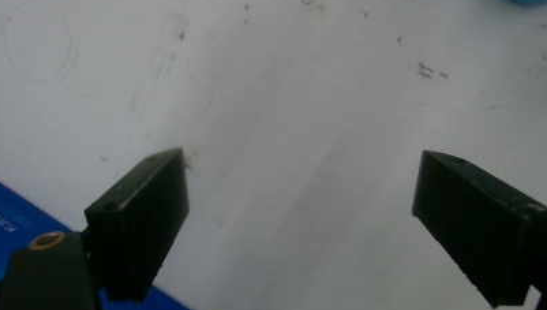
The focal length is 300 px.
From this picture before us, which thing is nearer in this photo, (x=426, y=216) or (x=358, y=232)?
(x=426, y=216)

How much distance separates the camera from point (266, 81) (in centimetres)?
16.9

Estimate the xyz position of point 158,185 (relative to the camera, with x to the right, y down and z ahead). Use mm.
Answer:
(-34, 9, 86)

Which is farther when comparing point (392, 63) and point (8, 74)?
point (8, 74)

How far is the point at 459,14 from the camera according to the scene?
0.490ft

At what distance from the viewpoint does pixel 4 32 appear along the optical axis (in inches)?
7.66

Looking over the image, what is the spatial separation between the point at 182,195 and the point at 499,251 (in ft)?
0.32

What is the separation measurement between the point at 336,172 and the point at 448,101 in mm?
69

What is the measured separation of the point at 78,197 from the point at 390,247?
0.20 m

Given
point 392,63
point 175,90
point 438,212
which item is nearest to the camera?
point 438,212

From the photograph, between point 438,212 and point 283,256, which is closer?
point 438,212

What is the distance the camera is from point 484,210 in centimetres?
7.5

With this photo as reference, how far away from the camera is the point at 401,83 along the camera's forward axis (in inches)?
6.21

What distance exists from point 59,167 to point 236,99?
13.4cm

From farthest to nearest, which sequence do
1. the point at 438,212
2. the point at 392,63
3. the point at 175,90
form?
the point at 175,90 → the point at 392,63 → the point at 438,212

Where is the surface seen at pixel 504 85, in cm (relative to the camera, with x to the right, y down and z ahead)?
(11.7, -3.5, 15.0)

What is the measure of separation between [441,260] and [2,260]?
244 mm

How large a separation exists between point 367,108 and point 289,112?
0.04 meters

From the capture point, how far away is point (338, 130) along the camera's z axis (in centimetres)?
16.6

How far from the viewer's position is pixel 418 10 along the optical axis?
152 millimetres

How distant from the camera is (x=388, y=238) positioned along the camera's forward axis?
0.551 feet

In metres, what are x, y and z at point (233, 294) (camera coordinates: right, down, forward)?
(-0.025, 0.089, 0.188)

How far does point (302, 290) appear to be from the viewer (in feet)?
0.59
